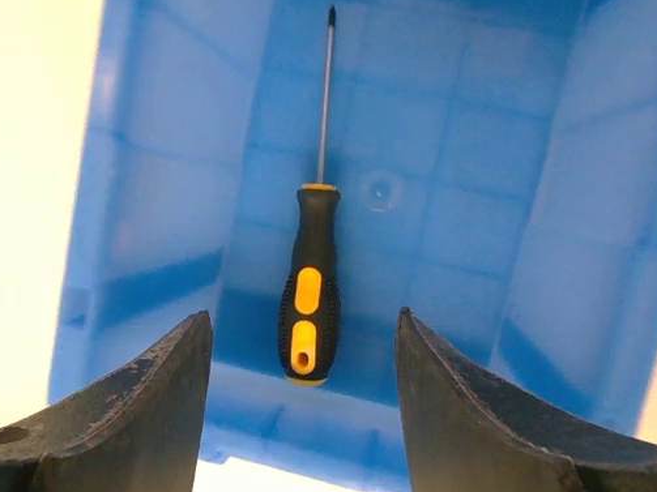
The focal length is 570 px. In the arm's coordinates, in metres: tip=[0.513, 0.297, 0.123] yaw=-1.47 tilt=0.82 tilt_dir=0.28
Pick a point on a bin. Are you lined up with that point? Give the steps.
Bin: pixel (540, 68)
Going straight down, the gripper lands at: (342, 287)
Error right in the picture ≈ 0.079 m
Error up in the picture ≈ 0.091 m
Picture right, in the arm's axes = (cos(yaw), sin(yaw)) = (cos(-1.47), sin(-1.47)) = (0.101, -0.995)
Picture up, in the arm's axes = (-sin(yaw), cos(yaw)) = (0.995, 0.101)
Move = error right · picture right + error up · picture up = 0.079 · (0.101, -0.995) + 0.091 · (0.995, 0.101) = (0.099, -0.069) m
Goal = tip + move = (0.513, 0.297) + (0.099, -0.069) = (0.612, 0.228) m
Distance to move = √(0.099² + (-0.069)²) = 0.121 m
Lined up (within 0.02 m)? 0.121 ≥ 0.02, so no
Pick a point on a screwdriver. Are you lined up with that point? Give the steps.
Screwdriver: pixel (308, 300)
Going straight down, the gripper lands at: (342, 287)
Error right in the picture ≈ -0.013 m
Error up in the picture ≈ -0.005 m
Picture right, in the arm's axes = (cos(yaw), sin(yaw)) = (cos(-1.47), sin(-1.47)) = (0.101, -0.995)
Picture up, in the arm's axes = (-sin(yaw), cos(yaw)) = (0.995, 0.101)
Move = error right · picture right + error up · picture up = -0.013 · (0.101, -0.995) + (-0.005) · (0.995, 0.101) = (-0.006, 0.012) m
Goal = tip + move = (0.513, 0.297) + (-0.006, 0.012) = (0.507, 0.309) m
Distance to move = √((-0.006)² + 0.012²) = 0.013 m
Lined up (within 0.02 m)? 0.013 < 0.02, so yes
